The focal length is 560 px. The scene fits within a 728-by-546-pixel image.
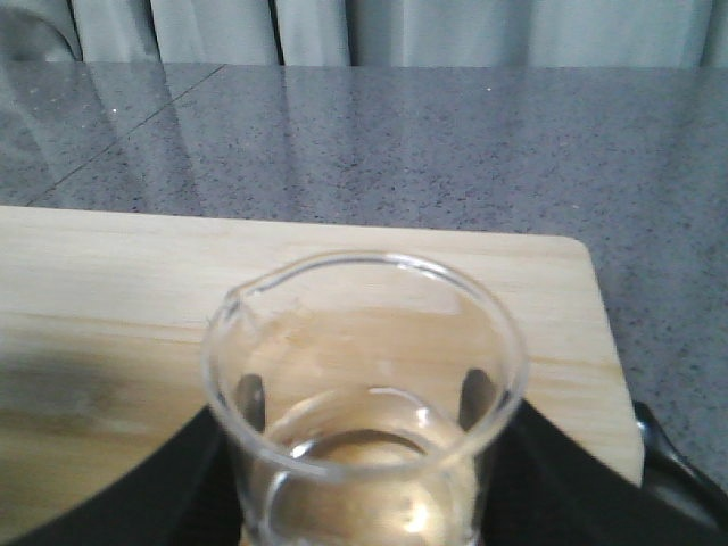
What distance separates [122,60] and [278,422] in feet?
1.775

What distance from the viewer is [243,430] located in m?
0.086

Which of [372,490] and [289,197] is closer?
[372,490]

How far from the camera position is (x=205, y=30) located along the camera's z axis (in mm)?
521

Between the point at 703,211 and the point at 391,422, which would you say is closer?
the point at 391,422

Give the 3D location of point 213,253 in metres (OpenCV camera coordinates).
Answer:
(-0.061, -0.003, 0.221)

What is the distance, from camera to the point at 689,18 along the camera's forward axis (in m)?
0.444

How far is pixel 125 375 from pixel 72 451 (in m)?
0.027

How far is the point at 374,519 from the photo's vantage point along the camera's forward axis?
0.288 feet

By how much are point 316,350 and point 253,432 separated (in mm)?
32

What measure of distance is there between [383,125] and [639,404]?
273 millimetres

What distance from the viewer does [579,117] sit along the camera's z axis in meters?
0.380

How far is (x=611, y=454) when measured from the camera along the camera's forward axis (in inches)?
5.42

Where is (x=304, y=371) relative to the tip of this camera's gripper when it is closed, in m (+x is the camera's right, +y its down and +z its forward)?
(-0.014, -0.008, 0.001)

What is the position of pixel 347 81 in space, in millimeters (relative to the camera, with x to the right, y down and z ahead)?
(-18, -153, 473)

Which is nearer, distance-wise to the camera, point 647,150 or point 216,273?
point 216,273

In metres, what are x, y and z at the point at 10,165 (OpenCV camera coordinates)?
(-0.221, -0.059, 0.348)

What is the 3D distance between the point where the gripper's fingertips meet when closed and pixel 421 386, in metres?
0.013

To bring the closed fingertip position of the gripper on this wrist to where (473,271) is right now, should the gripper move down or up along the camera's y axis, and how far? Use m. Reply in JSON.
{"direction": "up", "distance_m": 0.028}

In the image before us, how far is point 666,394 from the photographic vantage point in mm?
175

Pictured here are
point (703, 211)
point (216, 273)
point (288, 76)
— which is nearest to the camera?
point (216, 273)

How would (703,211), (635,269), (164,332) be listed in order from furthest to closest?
(703,211), (635,269), (164,332)

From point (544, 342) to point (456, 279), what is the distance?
0.123ft

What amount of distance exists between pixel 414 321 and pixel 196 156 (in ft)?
0.901

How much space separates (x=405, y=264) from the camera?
0.111 metres

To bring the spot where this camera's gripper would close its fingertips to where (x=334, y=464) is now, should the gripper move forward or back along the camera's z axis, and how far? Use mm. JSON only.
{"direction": "back", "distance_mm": 36}

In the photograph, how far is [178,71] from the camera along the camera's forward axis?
20.44 inches
